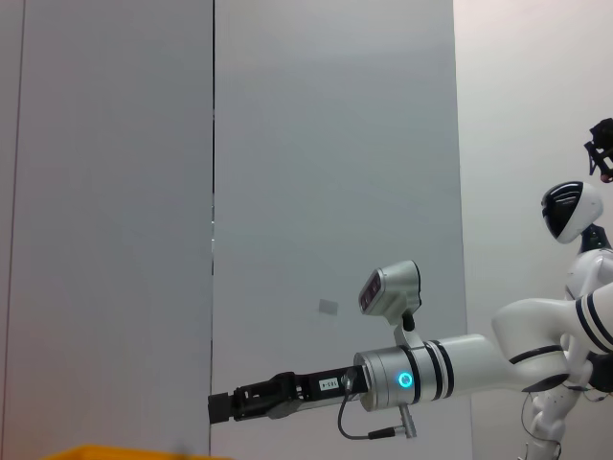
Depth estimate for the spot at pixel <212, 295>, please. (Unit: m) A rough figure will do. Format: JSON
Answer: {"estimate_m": 0.96}
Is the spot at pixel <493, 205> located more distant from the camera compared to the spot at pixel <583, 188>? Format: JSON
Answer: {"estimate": true}
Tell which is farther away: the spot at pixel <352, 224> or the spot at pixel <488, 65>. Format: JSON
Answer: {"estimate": "spot at pixel <488, 65>"}
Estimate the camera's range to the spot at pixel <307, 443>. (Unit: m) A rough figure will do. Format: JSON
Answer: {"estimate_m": 0.88}
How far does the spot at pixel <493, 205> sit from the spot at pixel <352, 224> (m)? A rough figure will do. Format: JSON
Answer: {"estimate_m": 2.06}
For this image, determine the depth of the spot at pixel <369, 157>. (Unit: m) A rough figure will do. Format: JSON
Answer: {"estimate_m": 0.91}
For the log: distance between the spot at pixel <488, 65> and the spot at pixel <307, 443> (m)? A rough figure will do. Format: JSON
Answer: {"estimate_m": 2.54}
